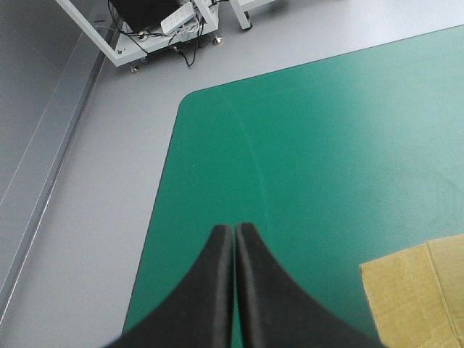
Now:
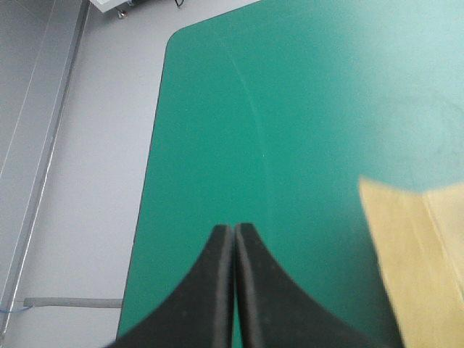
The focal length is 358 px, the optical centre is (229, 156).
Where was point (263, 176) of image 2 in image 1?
[265, 234]
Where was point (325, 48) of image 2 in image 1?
[327, 118]
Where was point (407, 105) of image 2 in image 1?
[403, 177]
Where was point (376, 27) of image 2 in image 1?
[375, 104]
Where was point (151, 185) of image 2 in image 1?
[152, 235]
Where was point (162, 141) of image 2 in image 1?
[168, 193]
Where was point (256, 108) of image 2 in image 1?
[261, 168]
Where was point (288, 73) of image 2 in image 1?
[292, 138]
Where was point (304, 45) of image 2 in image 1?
[308, 114]
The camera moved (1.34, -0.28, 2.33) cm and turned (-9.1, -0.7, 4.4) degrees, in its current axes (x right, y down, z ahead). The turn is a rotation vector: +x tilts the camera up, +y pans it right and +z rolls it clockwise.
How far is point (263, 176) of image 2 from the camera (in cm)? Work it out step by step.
In image 1: (265, 234)
Lens distortion: small
Without the rotation = (265, 234) rotated by (9.1, 0.7, -4.4) degrees = (272, 173)
Parallax in x = 272 - 263 = 9 px, too small to triangulate
Depth ~ 44.5 cm
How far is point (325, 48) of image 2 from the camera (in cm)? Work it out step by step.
In image 1: (327, 118)
Lens distortion: small
Without the rotation = (327, 118) rotated by (9.1, 0.7, -4.4) degrees = (329, 51)
Parallax in x = 329 - 325 = 4 px, too small to triangulate
Depth ~ 47.9 cm
